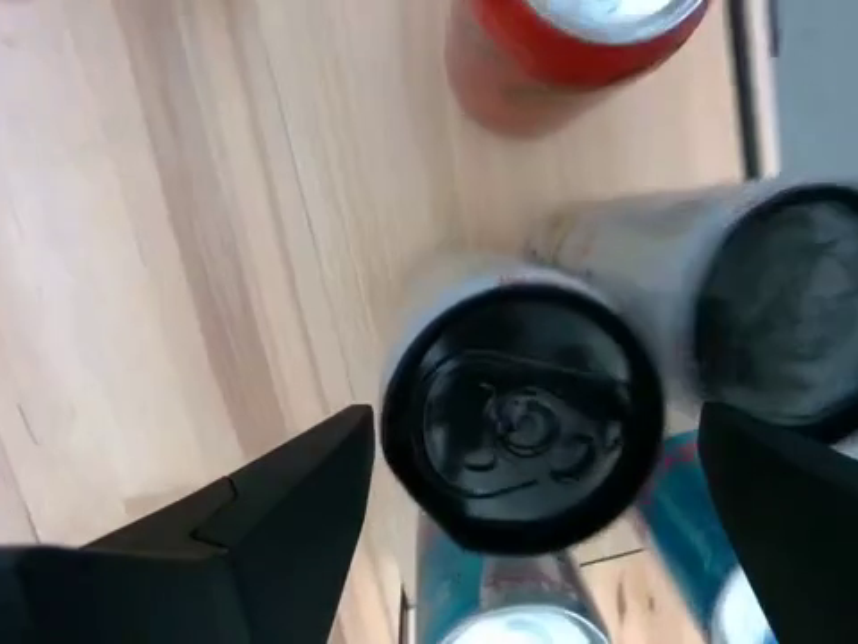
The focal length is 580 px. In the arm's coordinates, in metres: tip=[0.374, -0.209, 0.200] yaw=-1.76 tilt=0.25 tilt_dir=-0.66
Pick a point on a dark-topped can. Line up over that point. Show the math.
Dark-topped can: pixel (522, 414)
Spot straight below the gripper: (539, 416)
Offset right in the image ≈ -0.003 m
Offset up in the image ≈ 0.000 m
Image right, in the arm's axes = (cos(yaw), sin(yaw)) = (cos(-1.76), sin(-1.76)) = (-0.188, -0.982)
Image up, in the arm's axes = (-sin(yaw), cos(yaw)) = (0.982, -0.188)
Move = offset right * image right + offset up * image up = -0.003 * (-0.188, -0.982) + 0.000 * (0.982, -0.188) = (0.001, 0.003) m
Goal = tip + move = (0.374, -0.209) + (0.001, 0.003) = (0.375, -0.206) m
Distance to move = sqrt(0.001^2 + 0.003^2) = 0.003 m
Lined up before the move (within 0.02 m)? 0.003 < 0.02, so yes
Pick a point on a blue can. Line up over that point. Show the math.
Blue can: pixel (678, 510)
Spot straight below the gripper: (539, 416)
Offset right in the image ≈ 0.057 m
Offset up in the image ≈ -0.050 m
Image right, in the arm's axes = (cos(yaw), sin(yaw)) = (cos(-1.76), sin(-1.76)) = (-0.188, -0.982)
Image up, in the arm's axes = (-sin(yaw), cos(yaw)) = (0.982, -0.188)
Move = offset right * image right + offset up * image up = 0.057 * (-0.188, -0.982) + (-0.050) * (0.982, -0.188) = (-0.060, -0.047) m
Goal = tip + move = (0.374, -0.209) + (-0.060, -0.047) = (0.314, -0.256) m
Distance to move = sqrt((-0.060)^2 + (-0.047)^2) = 0.076 m
Lined up before the move (within 0.02 m)? 0.076 >= 0.02, so no
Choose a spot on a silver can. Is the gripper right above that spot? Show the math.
Silver can: pixel (746, 271)
Spot straight below the gripper: (539, 416)
Offset right in the image ≈ 0.041 m
Offset up in the image ≈ 0.028 m
Image right, in the arm's axes = (cos(yaw), sin(yaw)) = (cos(-1.76), sin(-1.76)) = (-0.188, -0.982)
Image up, in the arm's axes = (-sin(yaw), cos(yaw)) = (0.982, -0.188)
Move = offset right * image right + offset up * image up = 0.041 * (-0.188, -0.982) + 0.028 * (0.982, -0.188) = (0.020, -0.046) m
Goal = tip + move = (0.374, -0.209) + (0.020, -0.046) = (0.394, -0.255) m
Distance to move = sqrt(0.020^2 + (-0.046)^2) = 0.050 m
Lined up (within 0.02 m)? 0.050 >= 0.02, so no
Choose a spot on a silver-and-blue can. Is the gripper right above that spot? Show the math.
Silver-and-blue can: pixel (512, 600)
Spot straight below the gripper: (539, 416)
Offset right in the image ≈ 0.000 m
Offset up in the image ≈ -0.056 m
Image right, in the arm's axes = (cos(yaw), sin(yaw)) = (cos(-1.76), sin(-1.76)) = (-0.188, -0.982)
Image up, in the arm's axes = (-sin(yaw), cos(yaw)) = (0.982, -0.188)
Move = offset right * image right + offset up * image up = 0.000 * (-0.188, -0.982) + (-0.056) * (0.982, -0.188) = (-0.055, 0.011) m
Goal = tip + move = (0.374, -0.209) + (-0.055, 0.011) = (0.319, -0.198) m
Distance to move = sqrt((-0.055)^2 + 0.011^2) = 0.056 m
Lined up (within 0.02 m)? 0.056 >= 0.02, so no
